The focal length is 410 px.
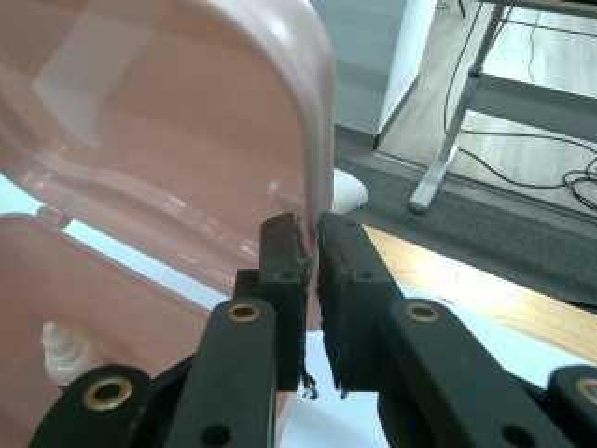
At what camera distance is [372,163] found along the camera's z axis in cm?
168.6

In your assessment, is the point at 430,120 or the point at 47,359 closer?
the point at 47,359

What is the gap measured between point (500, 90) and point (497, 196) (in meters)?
0.386

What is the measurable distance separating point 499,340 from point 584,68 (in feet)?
9.254

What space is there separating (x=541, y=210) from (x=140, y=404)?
174.2cm

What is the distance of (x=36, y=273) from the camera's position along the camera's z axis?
273mm

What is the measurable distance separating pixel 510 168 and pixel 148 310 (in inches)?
70.15

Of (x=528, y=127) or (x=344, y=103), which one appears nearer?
(x=344, y=103)

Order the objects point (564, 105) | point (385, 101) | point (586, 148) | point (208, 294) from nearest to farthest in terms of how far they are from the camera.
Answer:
1. point (208, 294)
2. point (564, 105)
3. point (385, 101)
4. point (586, 148)

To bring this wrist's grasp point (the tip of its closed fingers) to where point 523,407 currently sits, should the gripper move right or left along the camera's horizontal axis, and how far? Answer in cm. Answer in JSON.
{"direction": "right", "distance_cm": 2.6}

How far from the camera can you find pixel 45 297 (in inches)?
11.43

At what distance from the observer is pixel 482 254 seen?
1346 mm

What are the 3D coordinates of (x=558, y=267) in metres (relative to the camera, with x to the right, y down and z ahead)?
(0.823, 0.139, 1.332)

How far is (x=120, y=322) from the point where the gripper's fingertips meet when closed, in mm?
210

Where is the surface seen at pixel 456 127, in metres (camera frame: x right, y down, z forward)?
(0.599, -0.367, 1.584)

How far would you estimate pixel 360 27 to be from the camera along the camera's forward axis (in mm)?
1476

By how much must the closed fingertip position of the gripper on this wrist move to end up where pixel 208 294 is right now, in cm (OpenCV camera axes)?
(-8.5, 5.8, 25.4)

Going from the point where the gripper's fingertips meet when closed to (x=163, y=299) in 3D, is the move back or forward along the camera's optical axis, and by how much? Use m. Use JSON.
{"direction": "forward", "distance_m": 0.113}

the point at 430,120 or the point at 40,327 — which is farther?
the point at 430,120

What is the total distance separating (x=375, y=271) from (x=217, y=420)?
0.043 metres

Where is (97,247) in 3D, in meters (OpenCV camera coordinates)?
(-0.202, 0.023, 0.395)

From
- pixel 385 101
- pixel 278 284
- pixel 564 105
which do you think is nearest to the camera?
pixel 278 284

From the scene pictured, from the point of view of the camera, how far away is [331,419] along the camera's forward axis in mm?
293

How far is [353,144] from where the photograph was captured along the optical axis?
5.836ft

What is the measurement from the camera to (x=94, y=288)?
25.6 centimetres

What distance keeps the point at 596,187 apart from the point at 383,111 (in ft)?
2.902

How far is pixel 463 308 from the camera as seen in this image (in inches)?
14.87
